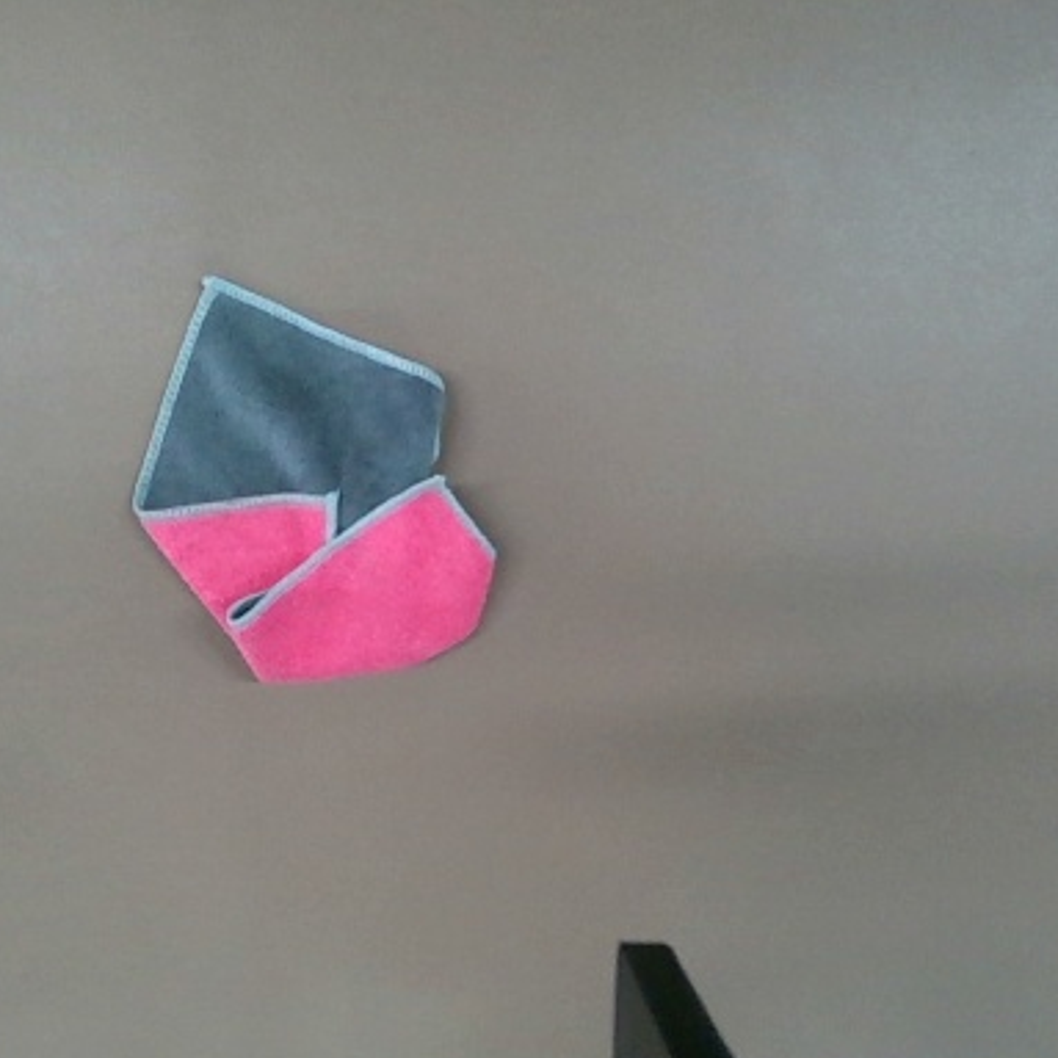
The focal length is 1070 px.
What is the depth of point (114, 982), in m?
0.610
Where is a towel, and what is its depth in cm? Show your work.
Pixel: (294, 501)
Opposite edges: (151, 448), (492, 568)
Size in pixels = sqrt((492 - 151)^2 + (568 - 448)^2) = 361 px
Real size ≈ 18.7 cm
Depth = focal length * real size / size in pixels = 1070 * 18.7 / 361 = 55.4 cm
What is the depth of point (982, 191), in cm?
53.3
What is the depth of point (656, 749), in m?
0.585
